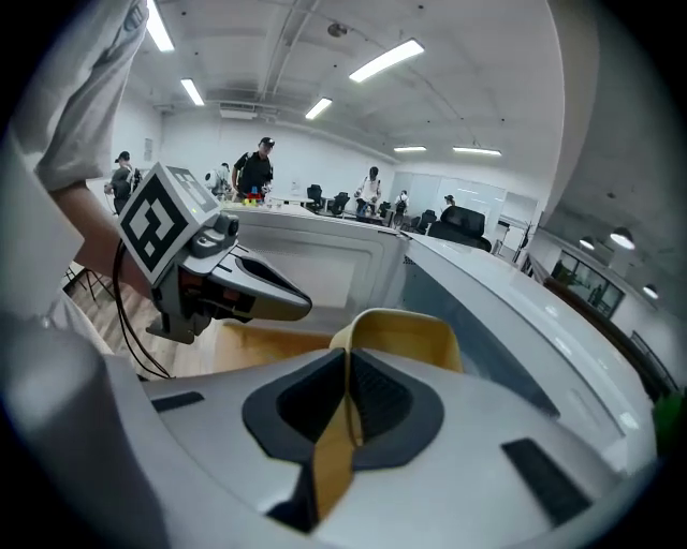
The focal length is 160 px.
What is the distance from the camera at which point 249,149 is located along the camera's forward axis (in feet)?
11.538

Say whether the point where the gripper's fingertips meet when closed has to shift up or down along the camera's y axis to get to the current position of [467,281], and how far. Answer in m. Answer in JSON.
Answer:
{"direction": "up", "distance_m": 0.039}

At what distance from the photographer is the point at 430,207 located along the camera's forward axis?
15.520ft

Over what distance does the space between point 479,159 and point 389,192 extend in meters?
3.268

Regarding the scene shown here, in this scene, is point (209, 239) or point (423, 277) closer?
point (209, 239)

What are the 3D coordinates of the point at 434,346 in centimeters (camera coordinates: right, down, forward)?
(10.4, 9.4, 16.8)

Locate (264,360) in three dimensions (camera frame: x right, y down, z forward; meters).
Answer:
(-0.159, 0.178, 0.267)

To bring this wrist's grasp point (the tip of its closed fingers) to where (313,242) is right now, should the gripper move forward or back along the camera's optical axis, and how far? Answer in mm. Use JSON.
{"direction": "forward", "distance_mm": 145}

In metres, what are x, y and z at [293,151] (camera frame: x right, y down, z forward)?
(-1.583, -3.459, 4.054)

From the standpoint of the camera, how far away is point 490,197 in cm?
320.8

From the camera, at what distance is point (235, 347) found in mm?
272

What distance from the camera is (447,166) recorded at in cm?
406.8

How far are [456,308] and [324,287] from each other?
1.193ft

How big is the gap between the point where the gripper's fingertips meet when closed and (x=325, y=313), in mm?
232

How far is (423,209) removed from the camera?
4.977 meters

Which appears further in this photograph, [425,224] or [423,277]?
[425,224]

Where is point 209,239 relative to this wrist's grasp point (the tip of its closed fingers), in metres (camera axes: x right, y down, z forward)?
(-0.111, -0.078, 0.007)

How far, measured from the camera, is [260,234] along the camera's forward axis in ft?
0.774

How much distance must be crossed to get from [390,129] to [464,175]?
106.26 inches

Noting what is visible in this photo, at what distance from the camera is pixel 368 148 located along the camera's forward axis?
4.717m

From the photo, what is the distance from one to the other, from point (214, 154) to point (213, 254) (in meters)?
5.573

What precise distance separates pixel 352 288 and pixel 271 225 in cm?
18.2

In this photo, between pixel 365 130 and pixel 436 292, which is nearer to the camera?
pixel 436 292

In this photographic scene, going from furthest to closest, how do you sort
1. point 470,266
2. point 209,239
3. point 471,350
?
point 471,350
point 470,266
point 209,239

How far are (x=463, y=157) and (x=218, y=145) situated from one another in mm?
6936

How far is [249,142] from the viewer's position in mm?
3412

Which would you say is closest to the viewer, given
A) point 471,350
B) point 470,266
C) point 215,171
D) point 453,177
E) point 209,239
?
point 209,239
